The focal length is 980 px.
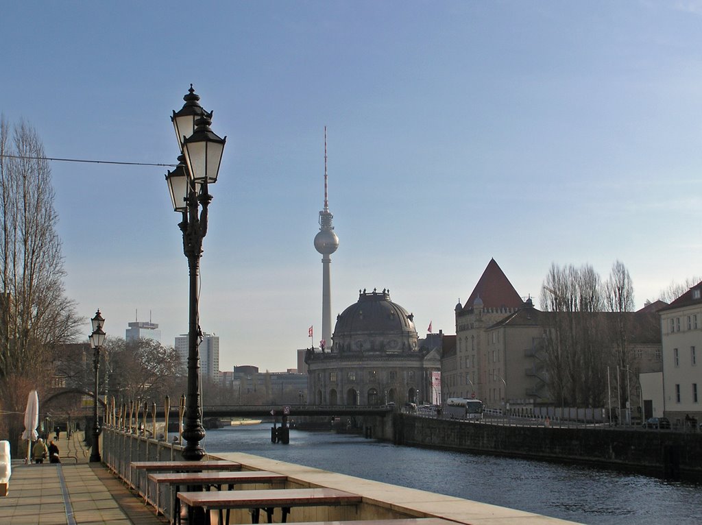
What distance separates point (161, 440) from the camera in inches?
722

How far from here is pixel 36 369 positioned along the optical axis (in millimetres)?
48656

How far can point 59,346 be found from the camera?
5875 centimetres

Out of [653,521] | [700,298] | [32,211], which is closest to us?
[653,521]

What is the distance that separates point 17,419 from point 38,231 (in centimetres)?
931

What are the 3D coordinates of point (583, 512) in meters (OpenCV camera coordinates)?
(9.10, 9.80, 38.25)

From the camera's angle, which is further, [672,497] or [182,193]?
[672,497]

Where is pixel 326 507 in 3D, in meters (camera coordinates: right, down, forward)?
(-0.27, 2.73, 10.88)

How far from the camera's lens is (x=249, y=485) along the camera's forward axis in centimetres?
1300

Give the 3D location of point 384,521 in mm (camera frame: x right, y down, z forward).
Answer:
(260, 2023, 7629)

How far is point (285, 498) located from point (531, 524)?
9.20ft

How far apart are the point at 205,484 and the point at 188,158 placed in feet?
14.7

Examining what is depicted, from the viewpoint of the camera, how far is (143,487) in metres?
18.4

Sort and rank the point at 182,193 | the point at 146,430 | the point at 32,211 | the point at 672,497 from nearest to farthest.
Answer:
the point at 182,193 → the point at 146,430 → the point at 672,497 → the point at 32,211

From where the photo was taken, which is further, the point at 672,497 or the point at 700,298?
the point at 700,298

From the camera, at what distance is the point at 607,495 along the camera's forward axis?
42938mm

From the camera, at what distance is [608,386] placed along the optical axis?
74312mm

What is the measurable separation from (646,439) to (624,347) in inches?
953

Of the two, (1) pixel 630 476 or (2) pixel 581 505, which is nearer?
(2) pixel 581 505

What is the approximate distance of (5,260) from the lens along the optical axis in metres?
47.6

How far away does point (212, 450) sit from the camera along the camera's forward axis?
7900 cm

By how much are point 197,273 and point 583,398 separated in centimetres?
6893

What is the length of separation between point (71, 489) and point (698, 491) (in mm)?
31062
